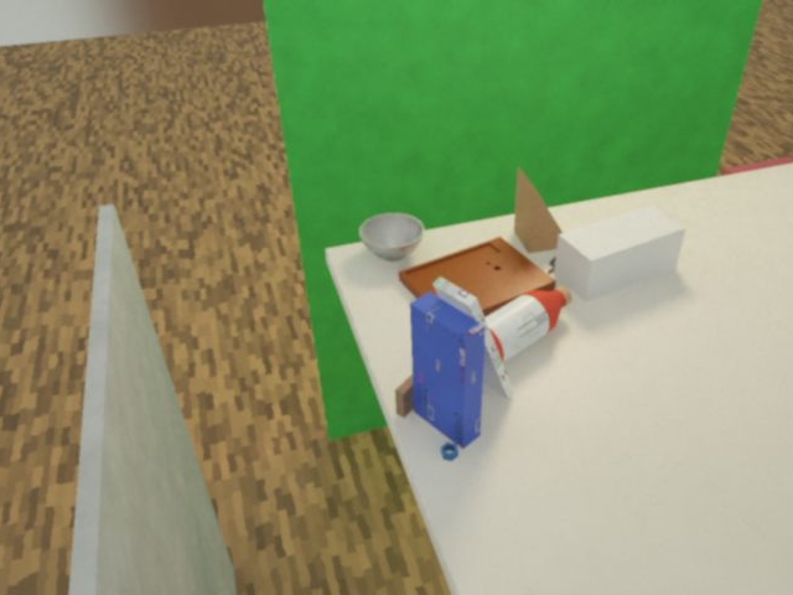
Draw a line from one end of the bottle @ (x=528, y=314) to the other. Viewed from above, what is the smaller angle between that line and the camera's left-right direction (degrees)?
40°.

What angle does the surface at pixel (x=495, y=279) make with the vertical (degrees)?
90°.

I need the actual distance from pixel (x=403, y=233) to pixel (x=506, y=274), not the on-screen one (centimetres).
20.5 cm.

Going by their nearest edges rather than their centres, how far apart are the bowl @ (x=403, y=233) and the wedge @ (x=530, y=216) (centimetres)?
17.0 cm.

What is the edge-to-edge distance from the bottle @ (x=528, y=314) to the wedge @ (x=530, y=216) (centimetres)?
15.0 cm.

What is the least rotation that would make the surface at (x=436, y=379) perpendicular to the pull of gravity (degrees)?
90°.

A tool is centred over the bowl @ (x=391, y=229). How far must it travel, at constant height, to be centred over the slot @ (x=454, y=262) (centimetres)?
11.3 cm.

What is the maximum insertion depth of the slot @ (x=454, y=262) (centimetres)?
0.5 cm.

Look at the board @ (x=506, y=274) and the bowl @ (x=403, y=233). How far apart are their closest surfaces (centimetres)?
2.6 cm.

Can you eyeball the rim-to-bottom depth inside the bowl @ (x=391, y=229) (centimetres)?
4.8 cm.

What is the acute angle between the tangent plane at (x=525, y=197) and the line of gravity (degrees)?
0°.

